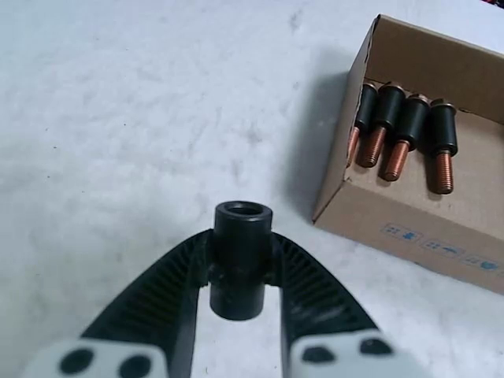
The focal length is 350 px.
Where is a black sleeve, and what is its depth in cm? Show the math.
Position in the image: (238, 255)
Opposite edges: (244, 201), (244, 320)
Span in pixels = 320 - 201 = 119 px
Physical span ≈ 4.4 cm
Depth = focal length · physical span / span in pixels = 350 · 4.4 / 119 = 12.9 cm
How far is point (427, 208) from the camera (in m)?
0.168
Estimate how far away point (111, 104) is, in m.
0.239
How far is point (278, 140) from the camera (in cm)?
24.2
